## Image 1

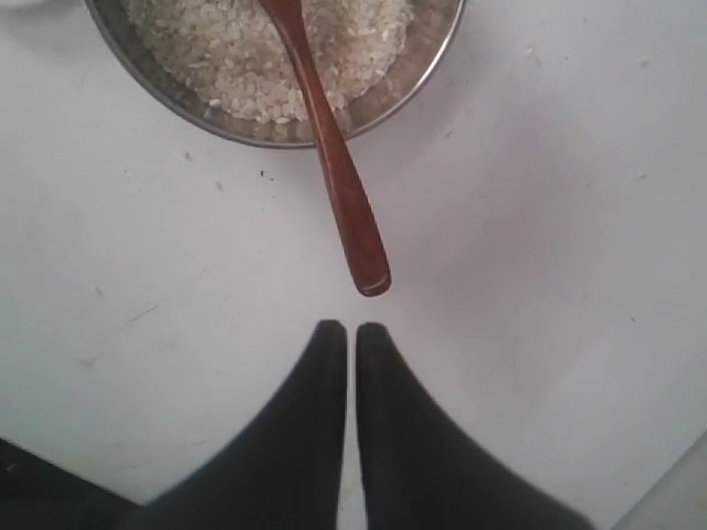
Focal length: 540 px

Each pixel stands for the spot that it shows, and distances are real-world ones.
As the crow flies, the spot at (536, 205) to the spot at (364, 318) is 12 cm.
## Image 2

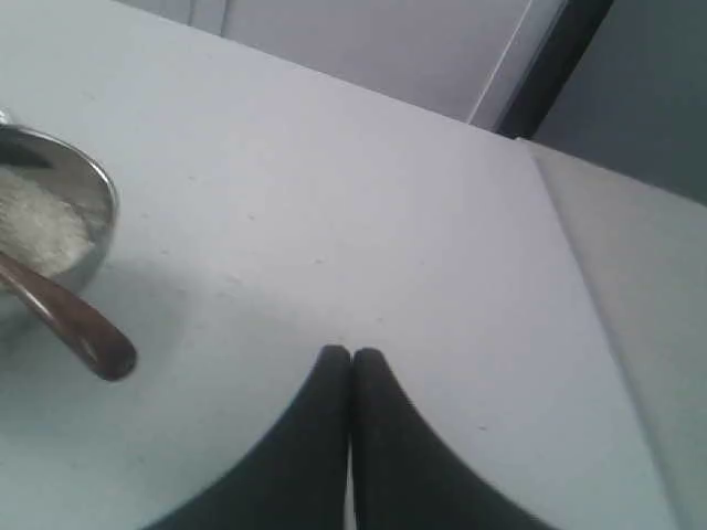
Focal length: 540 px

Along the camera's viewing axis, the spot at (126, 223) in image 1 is 27 cm out.
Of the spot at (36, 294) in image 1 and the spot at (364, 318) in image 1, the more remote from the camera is the spot at (364, 318) in image 1.
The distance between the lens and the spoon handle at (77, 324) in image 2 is 20 cm.
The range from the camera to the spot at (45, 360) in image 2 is 28 cm.
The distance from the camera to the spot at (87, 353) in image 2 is 20 cm.
